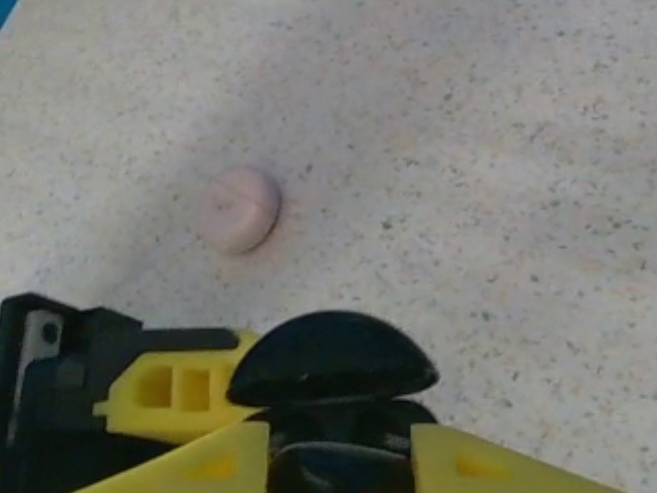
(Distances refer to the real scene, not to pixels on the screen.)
Between point column 181, row 122 and point column 382, row 300, the distance is 202 millimetres.
When point column 155, row 274 and point column 382, row 300 are compared by distance to the camera, the closer is point column 382, row 300.
Between point column 181, row 122 and point column 631, row 251, the one that comes first in depth is point column 631, row 251.
Of point column 403, row 342 and point column 569, row 161, the more distant from the viewpoint is point column 569, row 161.
